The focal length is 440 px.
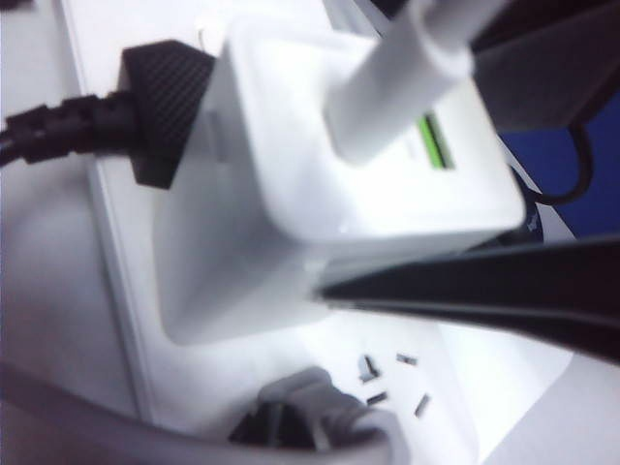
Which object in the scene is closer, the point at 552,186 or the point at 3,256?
the point at 3,256

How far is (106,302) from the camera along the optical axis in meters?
0.11

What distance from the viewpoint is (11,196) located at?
0.11m

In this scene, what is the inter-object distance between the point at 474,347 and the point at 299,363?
0.334 feet

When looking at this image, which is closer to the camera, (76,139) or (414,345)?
(76,139)

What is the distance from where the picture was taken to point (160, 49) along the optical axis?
0.10 metres

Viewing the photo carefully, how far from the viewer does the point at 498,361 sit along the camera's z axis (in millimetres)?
198

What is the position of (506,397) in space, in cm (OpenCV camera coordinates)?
(8.1, 7.1, 19.1)

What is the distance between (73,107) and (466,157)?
0.08 m

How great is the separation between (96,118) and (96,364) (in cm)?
5.6

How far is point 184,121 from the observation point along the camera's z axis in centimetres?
9.8

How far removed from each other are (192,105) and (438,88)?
7.0 cm

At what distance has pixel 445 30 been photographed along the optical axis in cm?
4.2

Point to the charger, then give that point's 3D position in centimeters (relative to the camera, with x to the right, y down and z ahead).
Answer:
(319, 185), at (0.0, -0.6, 5.2)

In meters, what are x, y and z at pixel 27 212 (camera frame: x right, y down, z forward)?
(-0.072, -0.005, 0.110)

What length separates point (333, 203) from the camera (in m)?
0.05

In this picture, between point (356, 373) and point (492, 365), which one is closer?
point (356, 373)

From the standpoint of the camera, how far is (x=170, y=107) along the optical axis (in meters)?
0.10
